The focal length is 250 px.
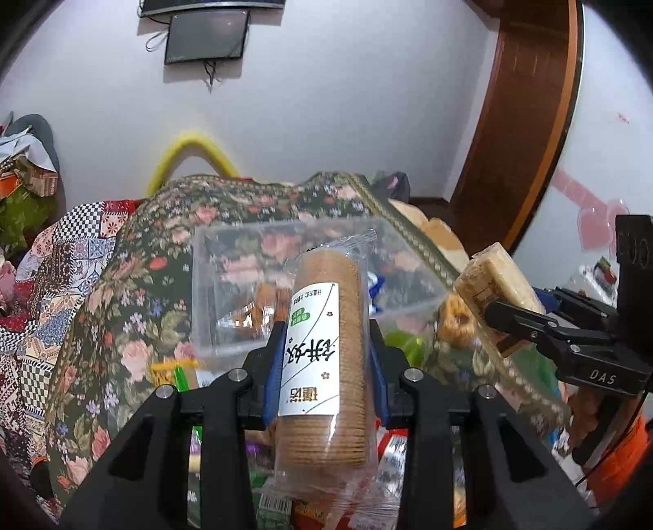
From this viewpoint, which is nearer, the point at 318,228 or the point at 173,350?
the point at 173,350

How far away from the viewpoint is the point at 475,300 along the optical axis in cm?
14.6

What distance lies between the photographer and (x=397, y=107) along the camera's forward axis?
4.642 feet

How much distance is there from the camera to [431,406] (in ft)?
0.20

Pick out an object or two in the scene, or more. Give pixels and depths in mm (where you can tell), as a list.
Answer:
- floral blanket [122,326]: 213 mm
- clear plastic bin [228,285]
- wooden door [523,122]
- green jelly cup [402,345]

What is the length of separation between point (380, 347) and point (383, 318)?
0.13m

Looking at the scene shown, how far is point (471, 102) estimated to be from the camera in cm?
154.9

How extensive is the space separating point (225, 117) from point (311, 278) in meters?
1.35

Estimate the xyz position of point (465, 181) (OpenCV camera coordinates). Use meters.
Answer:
(1.225, -0.727, 1.891)

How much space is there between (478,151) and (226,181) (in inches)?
79.45

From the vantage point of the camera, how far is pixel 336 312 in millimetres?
103

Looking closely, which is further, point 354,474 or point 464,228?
point 464,228

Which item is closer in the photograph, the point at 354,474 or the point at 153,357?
the point at 354,474

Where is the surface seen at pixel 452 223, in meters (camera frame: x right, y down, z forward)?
(1.134, -0.364, 2.056)

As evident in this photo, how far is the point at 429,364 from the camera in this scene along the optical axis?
255 millimetres

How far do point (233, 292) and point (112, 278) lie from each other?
8.76 inches

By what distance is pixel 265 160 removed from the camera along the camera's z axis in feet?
4.43

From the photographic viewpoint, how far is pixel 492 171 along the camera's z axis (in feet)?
5.27
